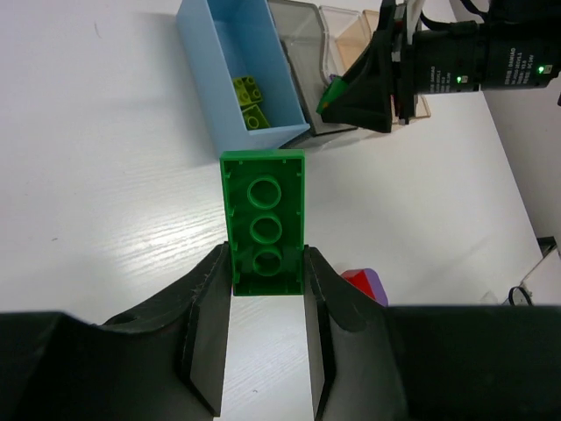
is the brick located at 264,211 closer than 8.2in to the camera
Yes.
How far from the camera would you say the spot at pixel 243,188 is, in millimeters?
137mm.
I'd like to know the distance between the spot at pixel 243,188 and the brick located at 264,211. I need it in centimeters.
1.3cm.
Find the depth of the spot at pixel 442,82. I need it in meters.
0.302m.
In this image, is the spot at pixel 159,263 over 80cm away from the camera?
No.
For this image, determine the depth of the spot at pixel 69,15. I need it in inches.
12.4in.
